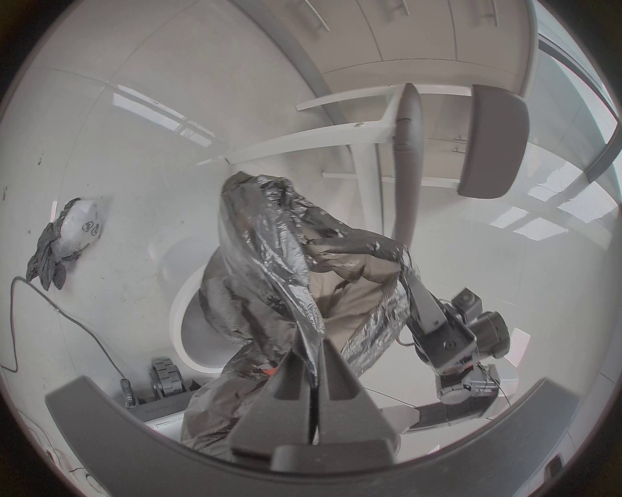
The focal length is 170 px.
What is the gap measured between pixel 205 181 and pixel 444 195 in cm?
120.1

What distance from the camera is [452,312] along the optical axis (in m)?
0.15

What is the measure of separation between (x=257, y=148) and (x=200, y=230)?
255mm

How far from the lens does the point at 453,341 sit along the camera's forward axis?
119mm

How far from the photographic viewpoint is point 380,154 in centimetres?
22.5

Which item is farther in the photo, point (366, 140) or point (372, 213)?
point (372, 213)

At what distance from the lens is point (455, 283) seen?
75.6cm

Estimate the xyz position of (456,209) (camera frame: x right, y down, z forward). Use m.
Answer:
(0.878, -0.231, 0.793)

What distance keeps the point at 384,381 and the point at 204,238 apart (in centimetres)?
126.1

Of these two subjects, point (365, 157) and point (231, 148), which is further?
point (231, 148)

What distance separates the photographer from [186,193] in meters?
0.34

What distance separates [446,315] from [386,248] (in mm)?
117

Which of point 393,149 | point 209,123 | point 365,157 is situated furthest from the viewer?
point 209,123

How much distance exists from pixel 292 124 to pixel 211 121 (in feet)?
1.04

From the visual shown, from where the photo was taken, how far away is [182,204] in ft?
1.09

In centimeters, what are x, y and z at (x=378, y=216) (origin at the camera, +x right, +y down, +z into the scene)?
(13.8, -6.5, 32.2)

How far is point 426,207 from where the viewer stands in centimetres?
89.1

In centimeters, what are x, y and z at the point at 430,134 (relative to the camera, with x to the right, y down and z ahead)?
(51.0, -48.4, 52.8)

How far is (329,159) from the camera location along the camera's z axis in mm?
804

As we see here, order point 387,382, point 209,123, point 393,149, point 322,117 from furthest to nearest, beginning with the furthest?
1. point 387,382
2. point 322,117
3. point 209,123
4. point 393,149

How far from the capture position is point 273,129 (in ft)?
1.59

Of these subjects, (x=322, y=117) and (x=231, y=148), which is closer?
(x=231, y=148)

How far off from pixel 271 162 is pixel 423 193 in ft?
3.08
